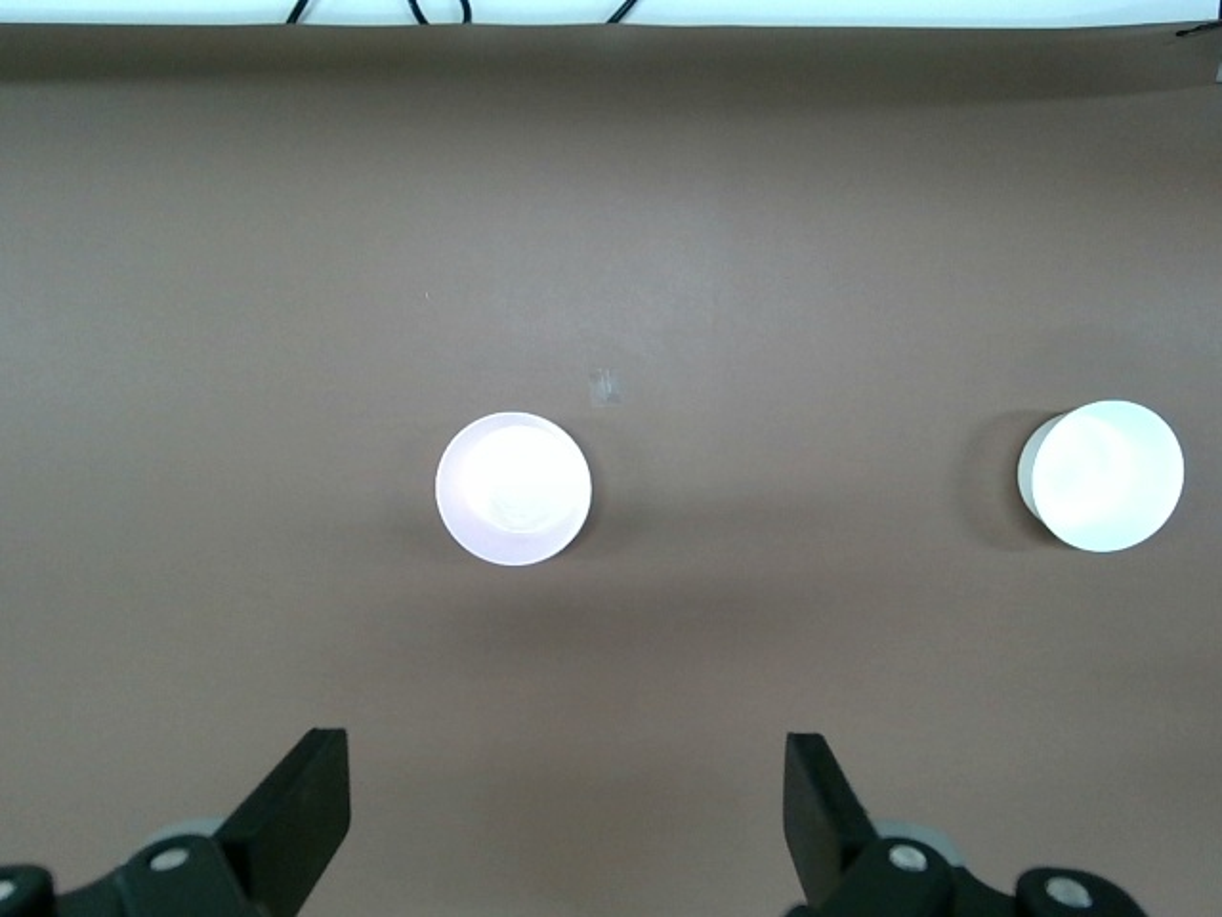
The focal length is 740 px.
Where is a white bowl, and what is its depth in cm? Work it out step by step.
Pixel: (1104, 478)
Opposite edges: (1031, 513), (1176, 440)
Size in the image = sqrt((1176 - 1031)^2 + (513 - 440)^2) = 162 px
Actual size ≈ 12.1 cm
Depth = focal length * actual size / size in the image = 740 * 12.1 / 162 = 55.3 cm
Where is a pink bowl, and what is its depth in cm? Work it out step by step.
Pixel: (510, 490)
Opposite edges: (458, 433), (568, 544)
Size in the image = sqrt((568 - 458)^2 + (544 - 433)^2) = 156 px
Actual size ≈ 12.4 cm
Depth = focal length * actual size / size in the image = 740 * 12.4 / 156 = 58.8 cm
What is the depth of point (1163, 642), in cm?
62.2
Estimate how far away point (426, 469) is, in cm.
60.9
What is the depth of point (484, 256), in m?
0.592
